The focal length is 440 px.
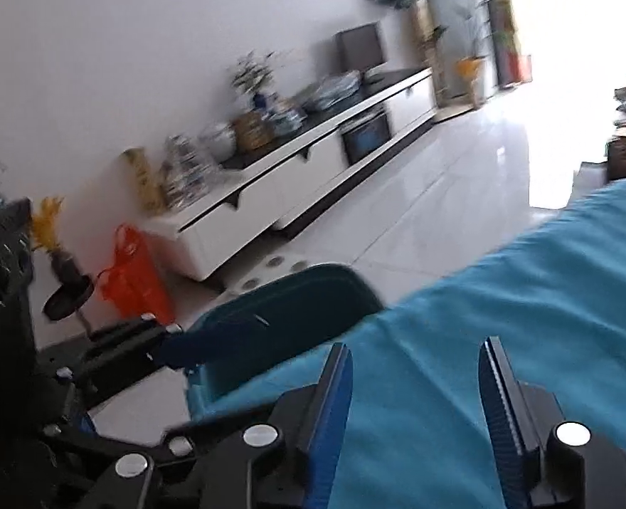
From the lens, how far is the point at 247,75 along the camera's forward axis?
2.009 metres

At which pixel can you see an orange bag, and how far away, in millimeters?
(133, 275), 1582 millimeters

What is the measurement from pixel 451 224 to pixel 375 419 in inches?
63.85

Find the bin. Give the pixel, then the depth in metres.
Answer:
[296,310], 0.489 metres

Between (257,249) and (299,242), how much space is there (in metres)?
0.199

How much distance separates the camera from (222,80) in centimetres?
194.4

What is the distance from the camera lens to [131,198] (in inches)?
67.64

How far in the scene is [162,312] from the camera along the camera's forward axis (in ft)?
5.498

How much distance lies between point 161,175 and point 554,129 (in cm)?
222.8

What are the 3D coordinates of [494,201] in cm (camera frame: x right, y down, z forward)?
(79.1, -23.3, 179.2)

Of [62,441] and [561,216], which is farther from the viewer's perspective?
[561,216]

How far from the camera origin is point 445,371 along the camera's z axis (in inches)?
9.38

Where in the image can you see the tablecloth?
(553, 381)

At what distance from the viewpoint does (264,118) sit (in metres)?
1.988

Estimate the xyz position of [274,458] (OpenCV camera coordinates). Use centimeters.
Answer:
(-0.9, 3.8, 7.5)

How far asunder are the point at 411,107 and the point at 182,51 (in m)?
1.452

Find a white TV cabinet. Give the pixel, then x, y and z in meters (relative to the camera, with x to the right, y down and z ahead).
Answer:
(296,175), at (-0.078, -0.351, 1.952)

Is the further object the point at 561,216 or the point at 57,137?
the point at 57,137

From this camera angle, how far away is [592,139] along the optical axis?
208.2cm

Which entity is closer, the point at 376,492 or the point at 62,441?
the point at 62,441

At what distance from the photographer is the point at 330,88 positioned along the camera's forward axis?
2.282 m
